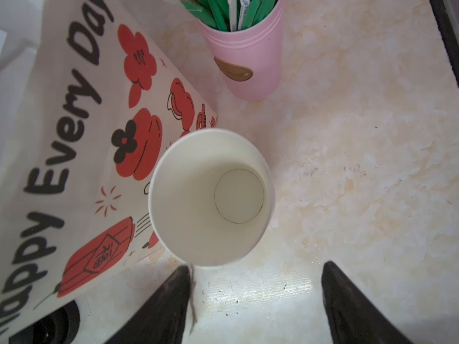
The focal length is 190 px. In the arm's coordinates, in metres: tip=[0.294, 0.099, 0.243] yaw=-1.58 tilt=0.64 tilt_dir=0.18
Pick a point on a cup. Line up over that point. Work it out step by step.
Cup: pixel (247, 52)
Where the gripper would land: (273, 218)
Gap right in the image ≈ -0.021 m
Gap up in the image ≈ 0.191 m
Image right, in the arm's axes = (cos(yaw), sin(yaw)) = (cos(-1.58), sin(-1.58)) = (-0.009, -1.000)
Image up, in the arm's axes = (-sin(yaw), cos(yaw)) = (1.000, -0.009)
Move = gap right * image right + gap up * image up = -0.021 * (-0.009, -1.000) + 0.191 * (1.000, -0.009) = (0.191, 0.019) m
Goal = tip + move = (0.294, 0.099) + (0.191, 0.019) = (0.485, 0.118) m
Length of the move = sqrt(0.191^2 + 0.019^2) = 0.192 m
Lined up already (within 0.02 m)? 0.192 >= 0.02, so no
